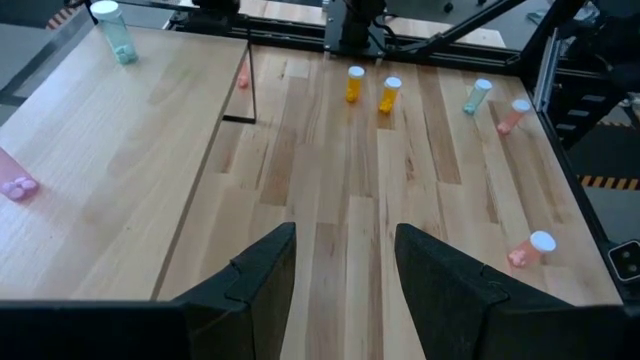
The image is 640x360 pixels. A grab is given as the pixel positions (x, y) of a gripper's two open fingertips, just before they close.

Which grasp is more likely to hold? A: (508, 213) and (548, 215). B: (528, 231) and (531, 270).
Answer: B

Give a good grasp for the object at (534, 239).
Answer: [[516, 235], [544, 266]]

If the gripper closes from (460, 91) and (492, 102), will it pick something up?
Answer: Yes

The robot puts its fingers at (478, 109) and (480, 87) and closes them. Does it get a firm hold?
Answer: Yes

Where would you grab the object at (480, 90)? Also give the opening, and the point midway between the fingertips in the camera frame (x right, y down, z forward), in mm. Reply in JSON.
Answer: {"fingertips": [[457, 96], [493, 97]], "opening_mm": 69, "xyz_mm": [280, -156, 585]}

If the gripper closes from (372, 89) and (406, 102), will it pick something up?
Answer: Yes

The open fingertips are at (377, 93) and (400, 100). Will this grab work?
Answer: Yes

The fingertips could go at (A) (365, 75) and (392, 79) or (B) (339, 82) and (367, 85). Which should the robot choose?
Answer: B

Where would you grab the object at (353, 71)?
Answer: [[341, 84], [365, 86]]

